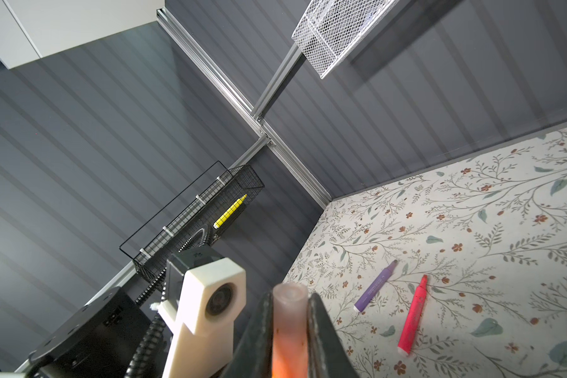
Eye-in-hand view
> The red-pink pen at x=413, y=314 stays put while the cap at x=290, y=314 is moved to it. Is that move closer to the camera or farther from the camera?
Farther
> The cap at x=290, y=314 is the destination. Which way should the purple pen at x=376, y=286 be pushed: left or right?
Left
> Relative to the purple pen at x=376, y=286, is the cap at x=290, y=314 closer to or farther from the camera?
Closer
> Is the cap at x=290, y=314 on the right-hand or left-hand side of the red-pink pen at x=413, y=314 in this picture?
Left
